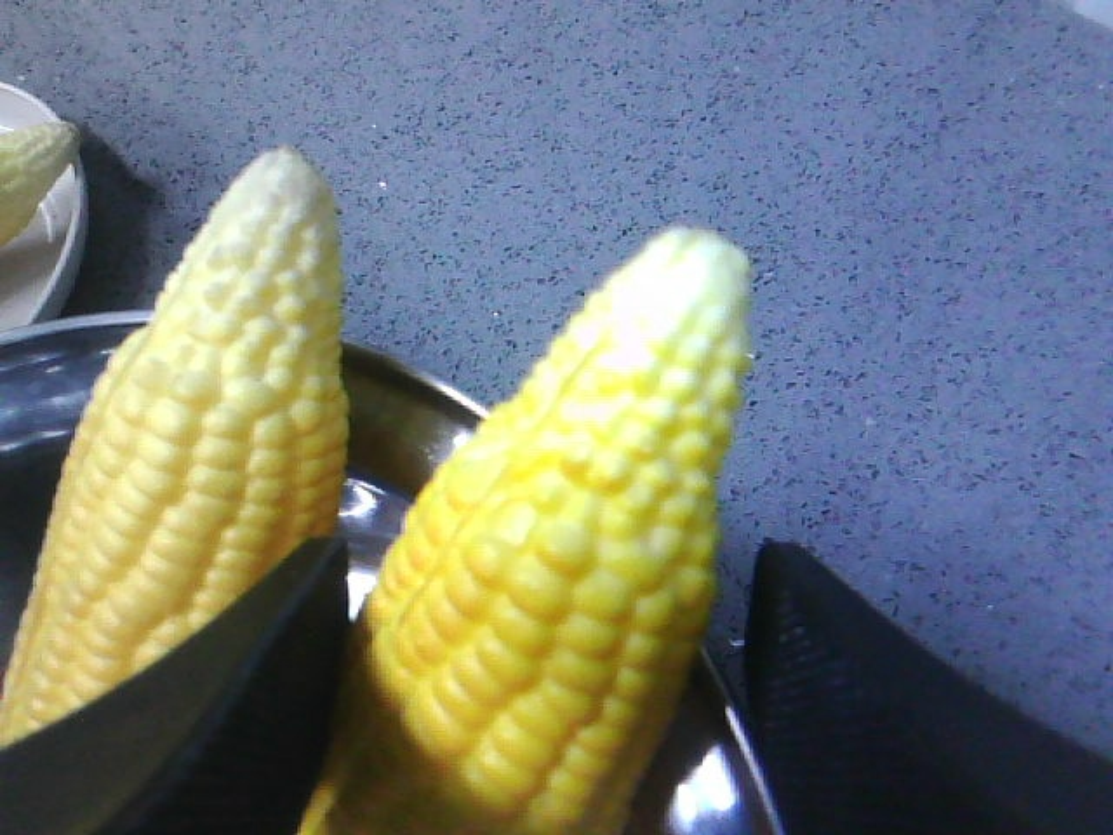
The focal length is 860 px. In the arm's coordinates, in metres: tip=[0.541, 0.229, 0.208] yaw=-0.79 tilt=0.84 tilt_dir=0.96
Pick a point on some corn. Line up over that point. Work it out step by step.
Corn: pixel (206, 456)
Where the gripper would land: (558, 607)
Offset right in the image ~ -0.052 m
Offset up in the image ~ 0.022 m
Image right, in the arm's axes = (cos(yaw), sin(yaw)) = (cos(-0.79), sin(-0.79)) = (0.704, -0.710)
Image up, in the arm's axes = (-sin(yaw), cos(yaw)) = (0.710, 0.704)
Move = offset right * image right + offset up * image up = -0.052 * (0.704, -0.710) + 0.022 * (0.710, 0.704) = (-0.021, 0.052) m
Target = tip + move = (0.541, 0.229) + (-0.021, 0.052) = (0.520, 0.281) m
Length of the move = sqrt((-0.021)**2 + 0.052**2) = 0.056 m
Already lined up (within 0.02 m)? 0.056 >= 0.02, so no
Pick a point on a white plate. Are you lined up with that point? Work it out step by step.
White plate: pixel (40, 260)
Where the gripper would land: (558, 607)
Offset right in the image ~ -0.231 m
Offset up in the image ~ 0.169 m
Image right, in the arm's axes = (cos(yaw), sin(yaw)) = (cos(-0.79), sin(-0.79)) = (0.704, -0.710)
Image up, in the arm's axes = (-sin(yaw), cos(yaw)) = (0.710, 0.704)
Move = offset right * image right + offset up * image up = -0.231 * (0.704, -0.710) + 0.169 * (0.710, 0.704) = (-0.043, 0.283) m
Target = tip + move = (0.541, 0.229) + (-0.043, 0.283) = (0.498, 0.512) m
Length of the move = sqrt((-0.043)**2 + 0.283**2) = 0.286 m
Lined up (within 0.02 m)? 0.286 >= 0.02, so no
